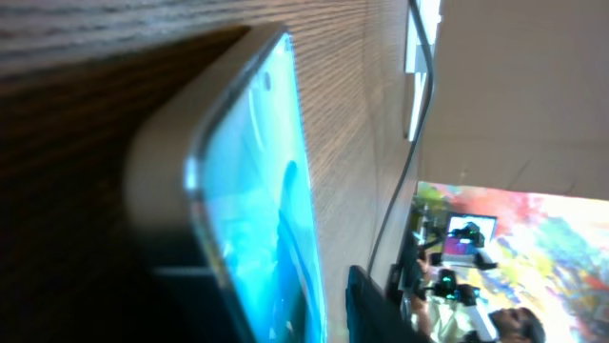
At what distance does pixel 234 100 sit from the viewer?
5.7 cm

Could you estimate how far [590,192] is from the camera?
69.6 centimetres

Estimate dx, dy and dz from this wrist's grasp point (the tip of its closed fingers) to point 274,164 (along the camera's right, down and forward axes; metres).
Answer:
(-0.006, -0.036, -0.021)

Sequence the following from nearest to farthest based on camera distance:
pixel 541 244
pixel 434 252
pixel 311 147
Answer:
pixel 311 147 → pixel 434 252 → pixel 541 244

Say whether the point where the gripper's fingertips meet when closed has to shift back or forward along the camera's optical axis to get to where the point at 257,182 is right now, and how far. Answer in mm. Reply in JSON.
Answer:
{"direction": "back", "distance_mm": 30}

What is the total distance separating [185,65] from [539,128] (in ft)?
2.66

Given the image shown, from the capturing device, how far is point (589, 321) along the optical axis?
219.1cm

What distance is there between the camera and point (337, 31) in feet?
0.44

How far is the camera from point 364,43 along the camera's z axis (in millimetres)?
177

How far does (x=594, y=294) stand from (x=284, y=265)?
2.97 meters

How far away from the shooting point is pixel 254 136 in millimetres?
64

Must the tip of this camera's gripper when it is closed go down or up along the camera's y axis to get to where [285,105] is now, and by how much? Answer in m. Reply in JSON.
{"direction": "up", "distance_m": 0.051}

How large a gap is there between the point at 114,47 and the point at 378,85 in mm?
199

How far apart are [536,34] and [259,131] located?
741 millimetres

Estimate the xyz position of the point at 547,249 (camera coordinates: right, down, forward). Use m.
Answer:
(1.690, 0.536, 2.131)

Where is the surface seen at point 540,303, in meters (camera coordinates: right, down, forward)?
(1.768, 0.985, 2.292)

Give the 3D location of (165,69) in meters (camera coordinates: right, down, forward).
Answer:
(-0.026, -0.019, 0.057)

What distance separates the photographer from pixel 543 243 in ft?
6.98

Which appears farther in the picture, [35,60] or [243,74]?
[243,74]

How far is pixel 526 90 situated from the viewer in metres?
0.64

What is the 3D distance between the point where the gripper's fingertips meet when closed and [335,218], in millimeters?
78

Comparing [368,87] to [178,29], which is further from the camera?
[368,87]

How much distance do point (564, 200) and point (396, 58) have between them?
7.724 ft

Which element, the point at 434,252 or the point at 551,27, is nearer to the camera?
the point at 551,27

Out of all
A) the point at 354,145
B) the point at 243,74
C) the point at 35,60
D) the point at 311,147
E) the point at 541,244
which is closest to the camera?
the point at 35,60

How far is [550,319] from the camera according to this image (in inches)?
90.64

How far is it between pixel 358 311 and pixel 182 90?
63mm
